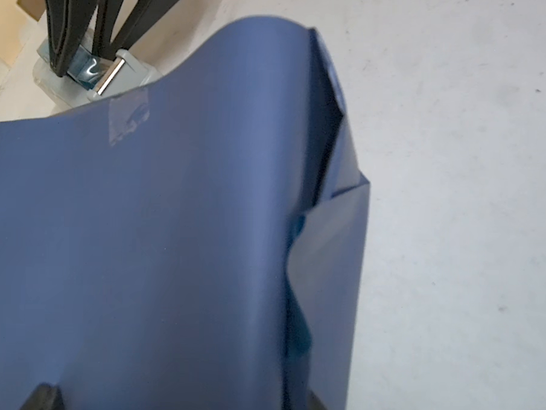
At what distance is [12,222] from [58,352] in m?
0.057

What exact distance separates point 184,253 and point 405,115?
0.402 ft

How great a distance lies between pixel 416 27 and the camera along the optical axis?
200 millimetres

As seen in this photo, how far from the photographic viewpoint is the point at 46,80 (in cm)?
25.8

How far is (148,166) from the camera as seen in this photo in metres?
0.115

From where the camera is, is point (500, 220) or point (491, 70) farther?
point (491, 70)

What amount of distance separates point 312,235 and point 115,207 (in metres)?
0.058

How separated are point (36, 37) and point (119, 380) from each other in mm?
517

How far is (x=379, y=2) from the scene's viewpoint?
0.714 ft

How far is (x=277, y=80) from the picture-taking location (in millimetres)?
99

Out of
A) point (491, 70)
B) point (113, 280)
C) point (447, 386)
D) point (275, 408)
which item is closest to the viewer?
point (275, 408)

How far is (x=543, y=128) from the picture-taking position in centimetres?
15.9

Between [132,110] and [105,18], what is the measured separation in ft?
0.511

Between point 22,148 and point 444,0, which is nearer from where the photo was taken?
point 22,148

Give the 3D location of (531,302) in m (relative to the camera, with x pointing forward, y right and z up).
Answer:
(0.138, 0.071, -0.026)

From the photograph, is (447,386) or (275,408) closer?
(275,408)

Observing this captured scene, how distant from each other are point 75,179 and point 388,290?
0.373 feet

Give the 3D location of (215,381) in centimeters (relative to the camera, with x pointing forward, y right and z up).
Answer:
(8.1, -1.2, -3.2)

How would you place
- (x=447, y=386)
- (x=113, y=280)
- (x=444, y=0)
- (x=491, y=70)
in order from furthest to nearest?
(x=444, y=0)
(x=491, y=70)
(x=447, y=386)
(x=113, y=280)

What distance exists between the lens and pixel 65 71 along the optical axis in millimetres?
247

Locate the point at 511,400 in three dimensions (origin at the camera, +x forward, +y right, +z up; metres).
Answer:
(0.130, 0.061, -0.048)

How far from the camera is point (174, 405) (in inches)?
3.27

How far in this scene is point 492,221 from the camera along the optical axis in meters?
0.152
